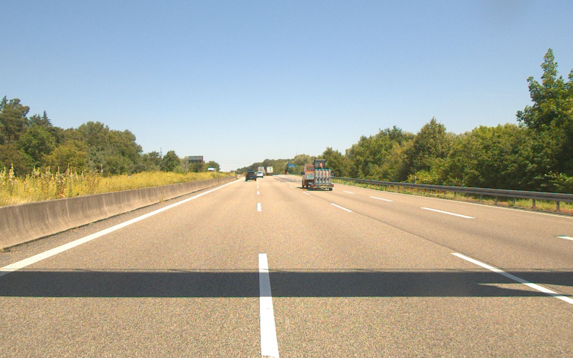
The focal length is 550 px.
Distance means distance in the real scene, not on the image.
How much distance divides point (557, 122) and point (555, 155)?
361 centimetres

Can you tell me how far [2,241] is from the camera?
1047cm

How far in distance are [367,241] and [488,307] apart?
6.26 m

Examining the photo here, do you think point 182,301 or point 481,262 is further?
point 481,262

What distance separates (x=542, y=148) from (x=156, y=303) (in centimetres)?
2805

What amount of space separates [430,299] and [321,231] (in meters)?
7.87

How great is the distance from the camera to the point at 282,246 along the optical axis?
11.8 meters

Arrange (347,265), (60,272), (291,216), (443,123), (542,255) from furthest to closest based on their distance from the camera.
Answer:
1. (443,123)
2. (291,216)
3. (542,255)
4. (347,265)
5. (60,272)

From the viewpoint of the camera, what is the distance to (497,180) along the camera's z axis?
33.4m

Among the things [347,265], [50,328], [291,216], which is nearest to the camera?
[50,328]

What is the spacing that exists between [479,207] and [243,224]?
13.5 meters

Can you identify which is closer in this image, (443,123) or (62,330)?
(62,330)

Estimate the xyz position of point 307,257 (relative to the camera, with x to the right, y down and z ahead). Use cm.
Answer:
(39, 137, 1016)

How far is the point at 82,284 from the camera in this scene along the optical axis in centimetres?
762

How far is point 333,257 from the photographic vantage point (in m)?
10.2

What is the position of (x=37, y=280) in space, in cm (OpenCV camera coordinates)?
(-351, 136, 781)

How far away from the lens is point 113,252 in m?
10.5

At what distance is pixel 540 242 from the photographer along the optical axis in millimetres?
12543

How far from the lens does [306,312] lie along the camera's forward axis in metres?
6.12

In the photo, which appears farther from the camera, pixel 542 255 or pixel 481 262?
pixel 542 255

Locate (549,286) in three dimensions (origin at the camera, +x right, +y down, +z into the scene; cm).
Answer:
(363, 142, 772)

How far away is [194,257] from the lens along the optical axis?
10.3m

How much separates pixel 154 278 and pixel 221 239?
4801 millimetres
